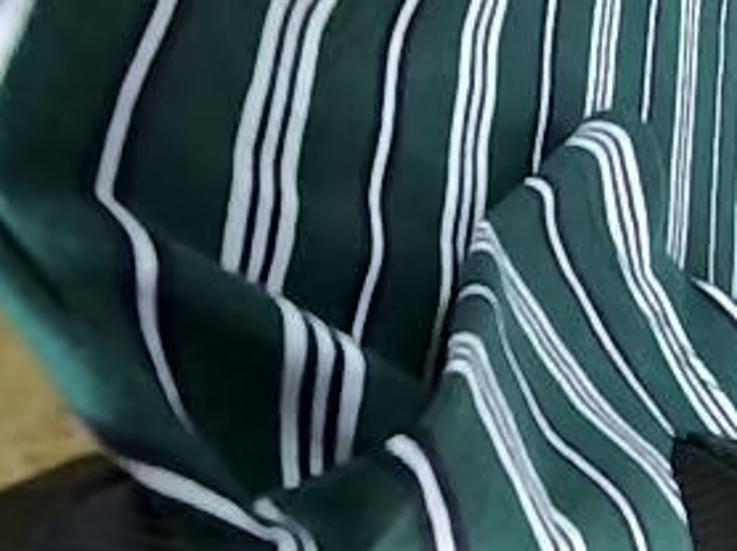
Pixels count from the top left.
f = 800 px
Q1. How much distance lies between the surface at (335,303) and the surface at (449,255), point to point in centimeters? Roughly is fine. Format: JSON
A1. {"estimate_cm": 3}

Q2. What's the range from the camera to the surface at (441,88) in centimeters? Roughly is fine. Format: JSON
A2. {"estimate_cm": 16}

Q3. Which one is more in the foreground, the surface at (359,38) or the surface at (255,276)? Format: JSON
A3. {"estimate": "surface at (255,276)"}

